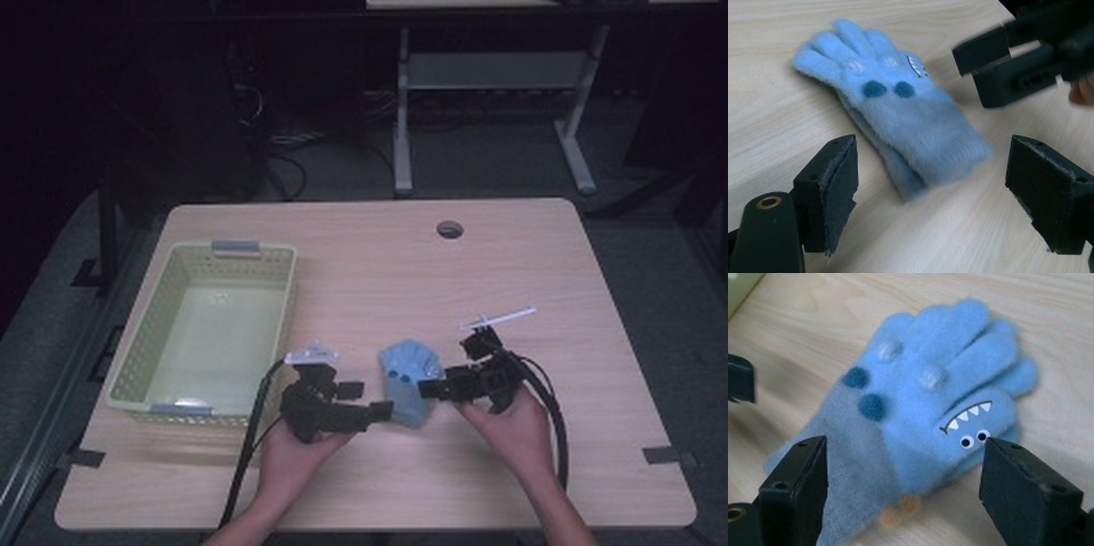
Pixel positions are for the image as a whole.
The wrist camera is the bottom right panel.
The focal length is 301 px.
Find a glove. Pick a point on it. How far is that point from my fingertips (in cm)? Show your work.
Where the fingertips would meet: at (898, 458), depth ≈ 11.2 cm
Glove: at (922, 408), depth ≈ 13.8 cm
Ahead = object depth − fingertip depth = 13.8 − 11.2 = 2.6 cm
Right of the fingertips ≈ 1.3 cm
Down from the fingertips ≈ -2.1 cm
Straight-line distance = √(ahead² + right² + down²) = √(2.6² + 1.3² + (-2.1)²) = 3.6 cm
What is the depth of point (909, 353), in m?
0.146
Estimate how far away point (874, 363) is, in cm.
14.8
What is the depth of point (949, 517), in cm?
13.4
